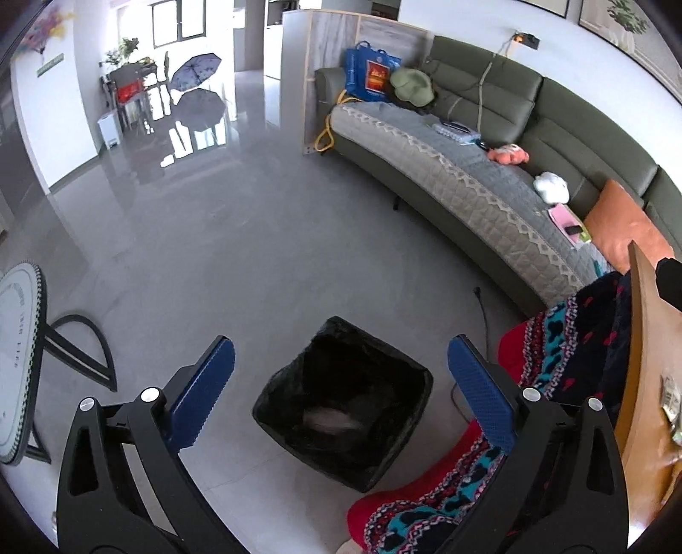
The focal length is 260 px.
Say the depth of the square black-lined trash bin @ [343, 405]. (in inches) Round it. 28
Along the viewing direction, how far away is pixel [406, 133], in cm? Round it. 97
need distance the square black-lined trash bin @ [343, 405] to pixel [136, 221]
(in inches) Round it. 56
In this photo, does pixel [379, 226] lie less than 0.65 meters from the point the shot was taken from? no
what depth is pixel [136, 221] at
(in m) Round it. 1.13
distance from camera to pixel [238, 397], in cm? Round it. 71
